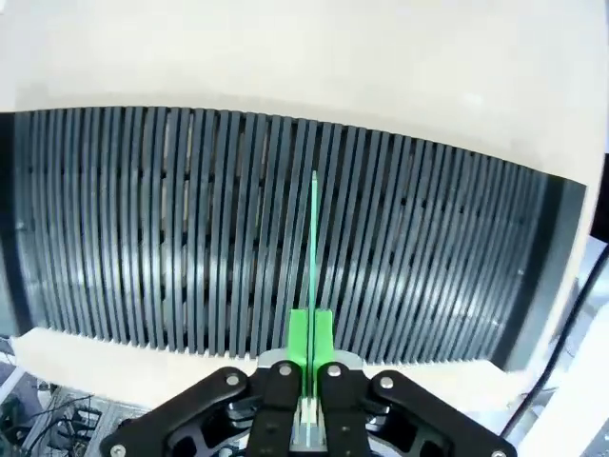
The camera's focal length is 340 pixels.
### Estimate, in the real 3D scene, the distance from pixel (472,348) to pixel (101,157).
334 mm

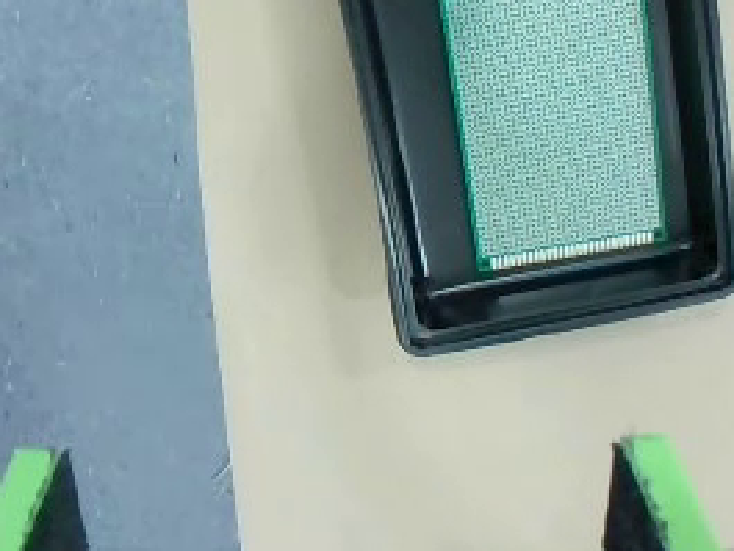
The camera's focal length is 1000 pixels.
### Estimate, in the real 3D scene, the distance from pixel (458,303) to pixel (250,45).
131 mm

